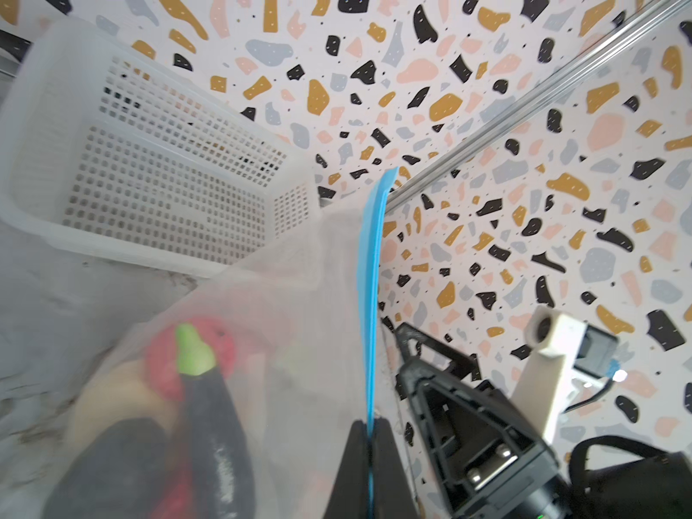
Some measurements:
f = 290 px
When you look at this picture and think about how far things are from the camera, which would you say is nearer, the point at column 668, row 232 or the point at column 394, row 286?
point at column 668, row 232
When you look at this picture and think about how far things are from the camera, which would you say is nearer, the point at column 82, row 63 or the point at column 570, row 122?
point at column 82, row 63
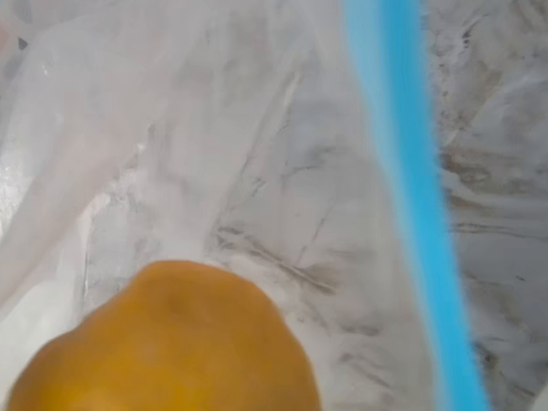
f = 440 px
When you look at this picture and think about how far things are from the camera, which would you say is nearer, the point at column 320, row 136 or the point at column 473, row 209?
point at column 473, row 209
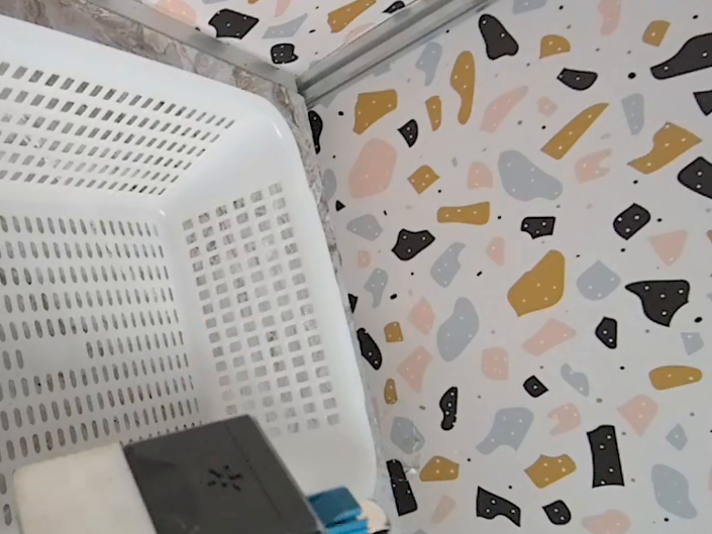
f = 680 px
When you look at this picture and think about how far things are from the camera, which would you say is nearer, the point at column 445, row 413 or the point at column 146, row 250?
point at column 146, row 250
